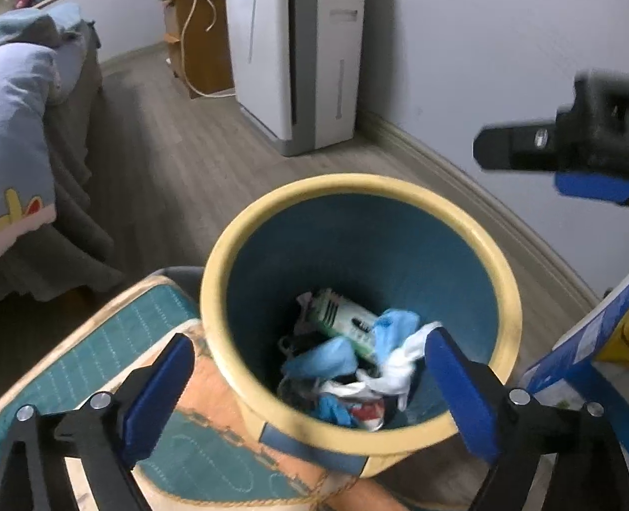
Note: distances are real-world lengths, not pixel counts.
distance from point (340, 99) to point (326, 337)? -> Approx. 62.7 cm.
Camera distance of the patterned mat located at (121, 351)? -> Approx. 21.0 cm.
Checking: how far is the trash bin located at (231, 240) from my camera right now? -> Approx. 25.0 cm.
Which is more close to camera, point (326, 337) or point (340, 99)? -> Point (326, 337).
